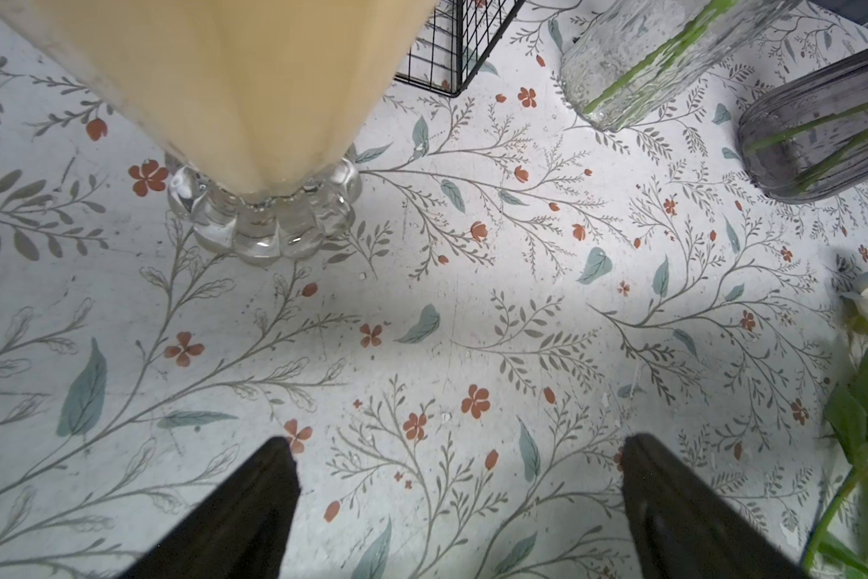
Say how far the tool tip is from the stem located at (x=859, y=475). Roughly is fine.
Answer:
About 0.36 meters
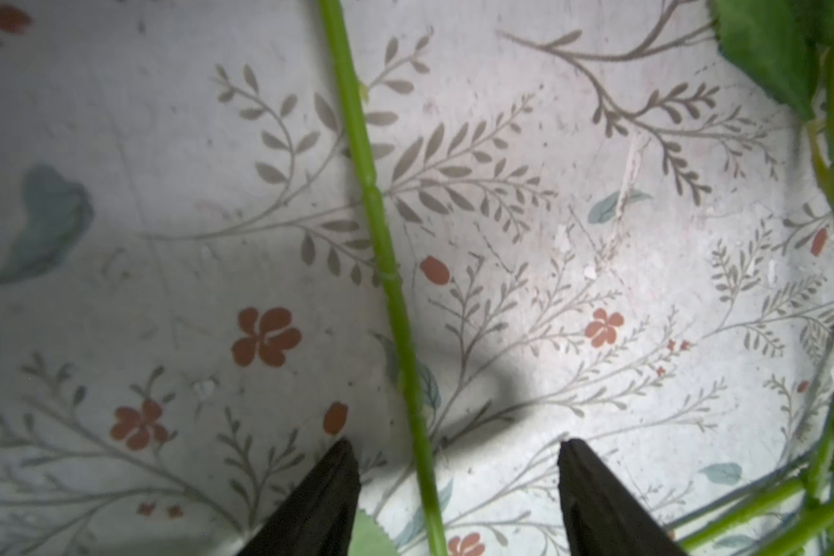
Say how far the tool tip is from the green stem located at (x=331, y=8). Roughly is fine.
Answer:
About 0.11 meters
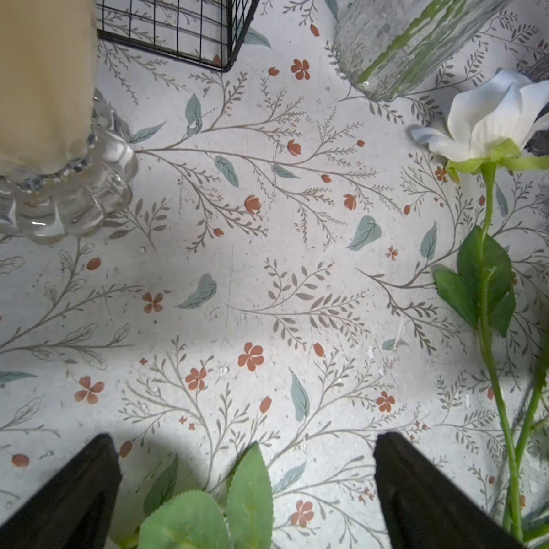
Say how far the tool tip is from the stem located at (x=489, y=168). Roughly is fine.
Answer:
About 0.27 meters
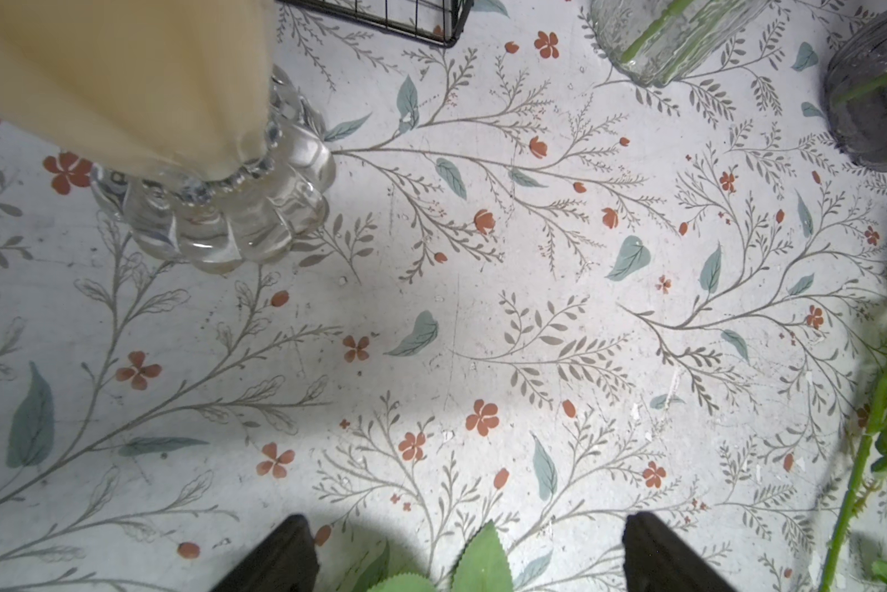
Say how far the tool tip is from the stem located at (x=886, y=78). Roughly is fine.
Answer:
About 0.37 meters
